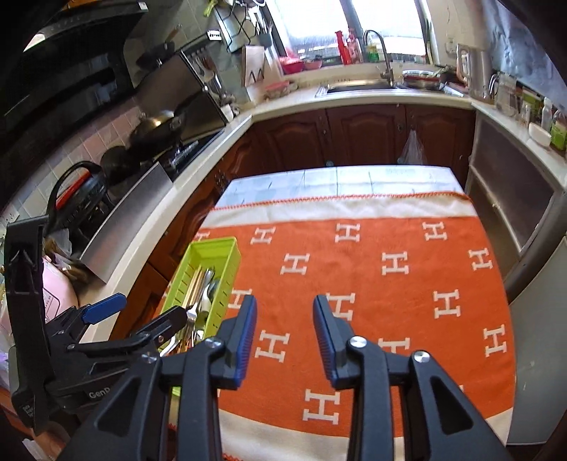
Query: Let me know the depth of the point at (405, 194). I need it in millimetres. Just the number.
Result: 415
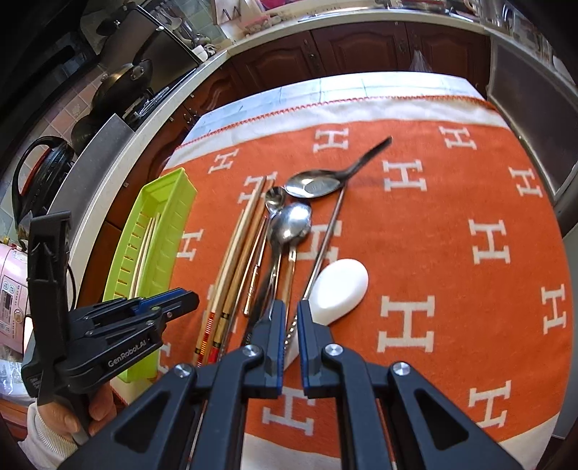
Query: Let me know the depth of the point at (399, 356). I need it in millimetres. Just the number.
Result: 139
